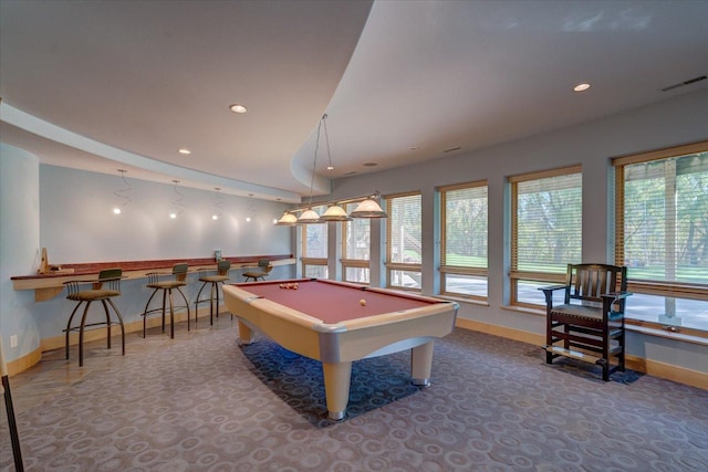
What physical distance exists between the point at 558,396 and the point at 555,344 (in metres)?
1.45

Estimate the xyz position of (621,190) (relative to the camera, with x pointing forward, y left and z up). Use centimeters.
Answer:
(367, -314, 53)

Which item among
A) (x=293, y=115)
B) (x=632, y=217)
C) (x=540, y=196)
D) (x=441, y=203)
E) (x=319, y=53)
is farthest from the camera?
(x=441, y=203)

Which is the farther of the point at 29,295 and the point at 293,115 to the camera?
the point at 29,295

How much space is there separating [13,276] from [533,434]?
17.1 feet

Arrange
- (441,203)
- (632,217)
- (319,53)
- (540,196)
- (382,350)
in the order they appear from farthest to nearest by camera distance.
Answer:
(441,203) > (540,196) > (632,217) > (382,350) > (319,53)

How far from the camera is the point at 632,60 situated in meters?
2.49

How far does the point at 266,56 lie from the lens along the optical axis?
2006 mm

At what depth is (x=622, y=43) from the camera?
227 centimetres

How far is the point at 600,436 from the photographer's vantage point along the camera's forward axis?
224 centimetres

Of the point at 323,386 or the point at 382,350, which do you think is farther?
the point at 323,386

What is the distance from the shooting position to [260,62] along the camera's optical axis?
6.78 ft

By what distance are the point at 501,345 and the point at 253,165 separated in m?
4.43

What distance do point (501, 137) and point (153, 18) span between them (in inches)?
163

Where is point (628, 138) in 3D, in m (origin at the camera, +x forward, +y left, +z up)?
(3.50, -3.07, 1.09)

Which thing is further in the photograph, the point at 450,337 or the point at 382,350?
the point at 450,337

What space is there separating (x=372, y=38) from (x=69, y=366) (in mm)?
4557

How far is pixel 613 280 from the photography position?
3.43 m

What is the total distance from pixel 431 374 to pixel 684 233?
299 cm

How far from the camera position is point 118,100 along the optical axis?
2.59 m

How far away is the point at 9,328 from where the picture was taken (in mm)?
3369

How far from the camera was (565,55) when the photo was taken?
240 centimetres

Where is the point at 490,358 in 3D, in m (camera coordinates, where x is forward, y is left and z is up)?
(3.71, -1.62, -1.45)
